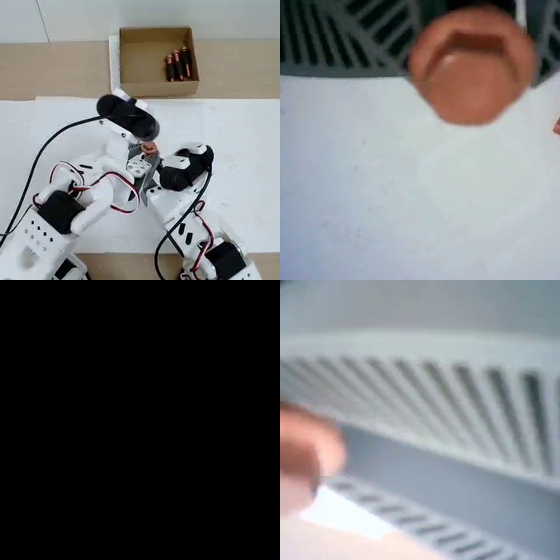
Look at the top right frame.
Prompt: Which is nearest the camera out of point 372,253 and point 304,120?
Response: Point 372,253.

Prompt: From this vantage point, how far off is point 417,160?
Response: Approximately 289 millimeters.

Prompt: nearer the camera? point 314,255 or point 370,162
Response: Point 314,255.

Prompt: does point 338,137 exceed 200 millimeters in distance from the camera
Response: Yep.

